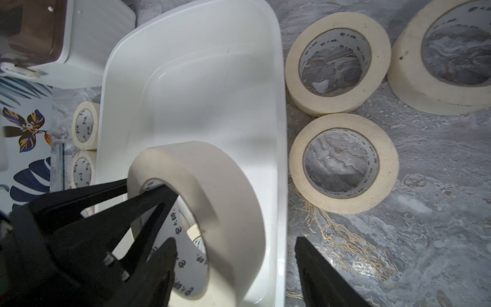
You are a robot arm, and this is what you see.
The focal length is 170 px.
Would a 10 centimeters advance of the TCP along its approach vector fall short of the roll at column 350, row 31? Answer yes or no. yes
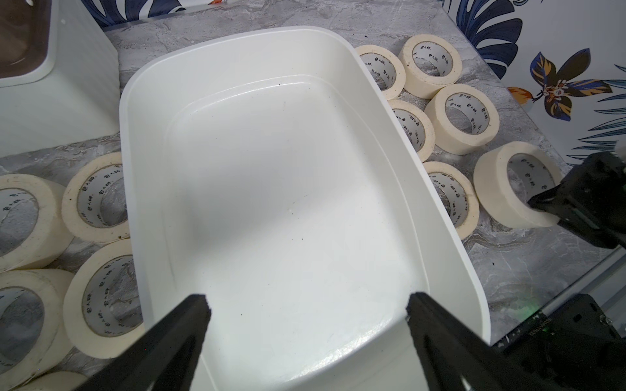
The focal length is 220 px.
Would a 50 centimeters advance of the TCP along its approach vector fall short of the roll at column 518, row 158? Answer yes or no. no
